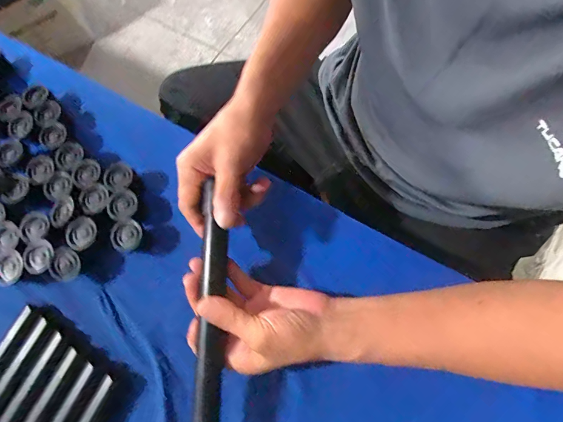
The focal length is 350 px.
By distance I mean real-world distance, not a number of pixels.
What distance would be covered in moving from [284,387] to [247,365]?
0.074 metres

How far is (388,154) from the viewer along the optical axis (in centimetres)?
41.5

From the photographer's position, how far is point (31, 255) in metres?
0.388

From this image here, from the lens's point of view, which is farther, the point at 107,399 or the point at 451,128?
the point at 107,399

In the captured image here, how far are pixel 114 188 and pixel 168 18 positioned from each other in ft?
3.917

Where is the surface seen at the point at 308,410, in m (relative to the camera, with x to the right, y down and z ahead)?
(0.027, 0.200, 0.350)

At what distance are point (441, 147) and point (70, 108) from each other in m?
0.457

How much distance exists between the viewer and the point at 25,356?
0.365 meters

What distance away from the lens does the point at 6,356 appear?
36.6 centimetres

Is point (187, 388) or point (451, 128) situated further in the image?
point (187, 388)

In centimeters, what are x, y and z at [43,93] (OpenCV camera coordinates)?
(-31.1, -15.5, 46.0)

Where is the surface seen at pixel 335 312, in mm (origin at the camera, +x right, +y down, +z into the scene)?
(49, 93, 323)

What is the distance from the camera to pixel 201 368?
313 mm

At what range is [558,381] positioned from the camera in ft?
0.910

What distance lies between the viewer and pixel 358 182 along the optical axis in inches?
19.37

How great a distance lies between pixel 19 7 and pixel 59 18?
0.143 meters

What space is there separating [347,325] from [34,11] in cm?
129.3

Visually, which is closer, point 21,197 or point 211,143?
point 211,143

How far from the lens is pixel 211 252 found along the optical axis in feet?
1.088

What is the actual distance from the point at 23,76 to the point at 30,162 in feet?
0.455

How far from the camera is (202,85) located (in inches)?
23.65

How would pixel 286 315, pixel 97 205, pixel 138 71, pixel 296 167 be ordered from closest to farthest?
pixel 286 315, pixel 97 205, pixel 296 167, pixel 138 71

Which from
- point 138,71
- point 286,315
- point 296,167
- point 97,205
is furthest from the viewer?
point 138,71
